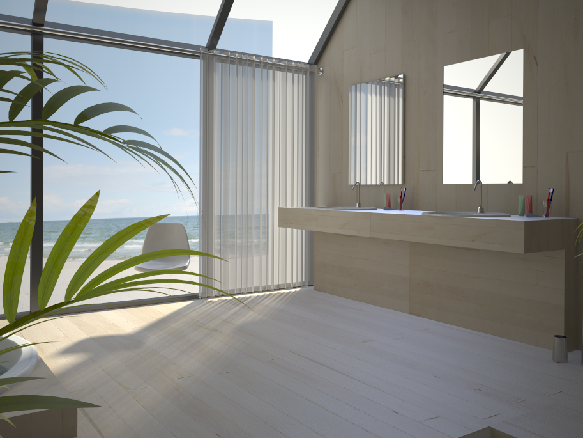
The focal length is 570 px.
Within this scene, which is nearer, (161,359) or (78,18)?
(161,359)

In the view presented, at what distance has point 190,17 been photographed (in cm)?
1468

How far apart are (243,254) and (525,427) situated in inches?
119

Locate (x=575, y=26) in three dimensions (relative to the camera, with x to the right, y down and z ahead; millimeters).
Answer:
(1681, -1136, 3302)

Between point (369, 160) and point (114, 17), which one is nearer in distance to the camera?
point (369, 160)

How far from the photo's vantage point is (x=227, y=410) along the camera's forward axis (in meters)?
2.44

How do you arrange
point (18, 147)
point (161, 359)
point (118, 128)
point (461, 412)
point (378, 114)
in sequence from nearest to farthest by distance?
point (118, 128), point (461, 412), point (161, 359), point (378, 114), point (18, 147)

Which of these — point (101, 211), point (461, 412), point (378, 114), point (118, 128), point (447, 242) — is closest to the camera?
point (118, 128)

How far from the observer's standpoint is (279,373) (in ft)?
9.62

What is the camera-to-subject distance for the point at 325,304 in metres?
4.64

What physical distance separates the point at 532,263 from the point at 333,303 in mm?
1719

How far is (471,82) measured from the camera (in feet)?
12.9

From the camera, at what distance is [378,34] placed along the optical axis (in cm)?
467

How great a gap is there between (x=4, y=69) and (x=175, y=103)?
13.3ft

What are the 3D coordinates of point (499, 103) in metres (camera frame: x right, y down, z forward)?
(1.39, -0.77, 3.75)

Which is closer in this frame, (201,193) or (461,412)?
(461,412)

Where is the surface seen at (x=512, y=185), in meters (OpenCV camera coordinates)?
(1.44, -0.22, 3.69)

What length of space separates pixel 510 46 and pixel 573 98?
1.89 ft

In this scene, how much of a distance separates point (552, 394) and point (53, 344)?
108 inches

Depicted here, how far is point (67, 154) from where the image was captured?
13763 mm

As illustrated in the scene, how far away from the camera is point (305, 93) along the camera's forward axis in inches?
207

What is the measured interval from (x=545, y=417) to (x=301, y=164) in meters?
3.28

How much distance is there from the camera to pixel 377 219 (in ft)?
13.1
